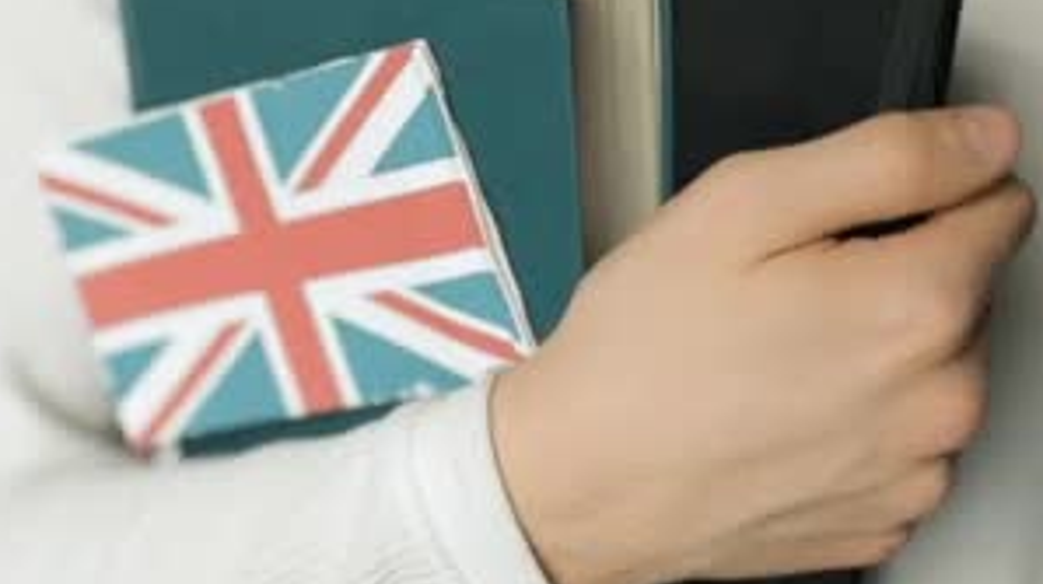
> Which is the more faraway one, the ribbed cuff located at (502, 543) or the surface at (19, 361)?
I'd go with the surface at (19, 361).
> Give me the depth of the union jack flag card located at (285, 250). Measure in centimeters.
That's 49.7 cm.
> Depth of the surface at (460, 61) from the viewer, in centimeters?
That's 44.8 cm.
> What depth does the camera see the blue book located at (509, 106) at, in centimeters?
44.7 cm.
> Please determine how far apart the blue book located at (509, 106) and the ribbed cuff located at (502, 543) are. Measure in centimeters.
9.6 cm
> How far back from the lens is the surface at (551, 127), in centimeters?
The surface at (551, 127) sits about 44.6 cm away.
